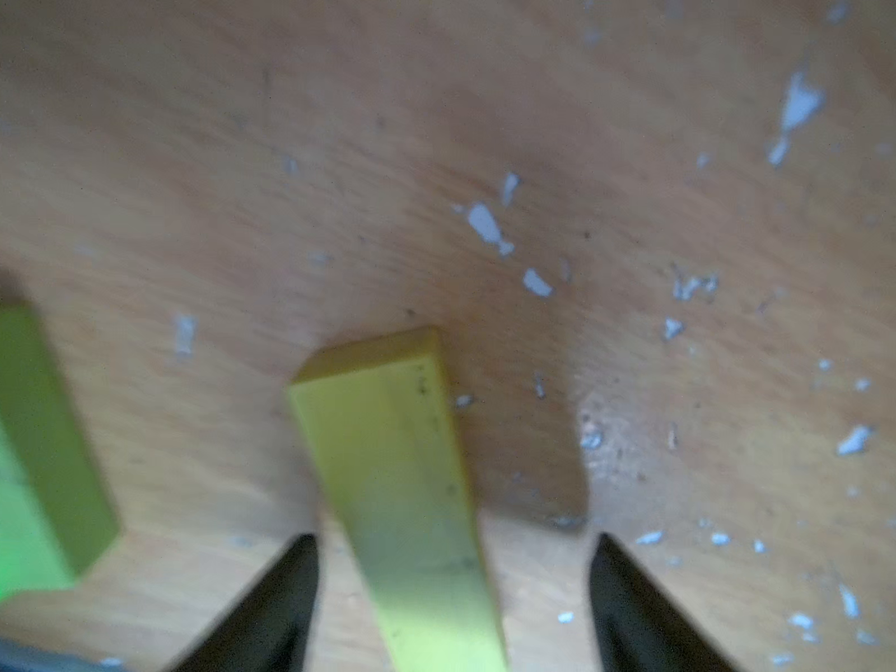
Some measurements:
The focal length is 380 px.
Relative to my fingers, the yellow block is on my left.
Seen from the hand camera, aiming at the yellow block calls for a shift up.
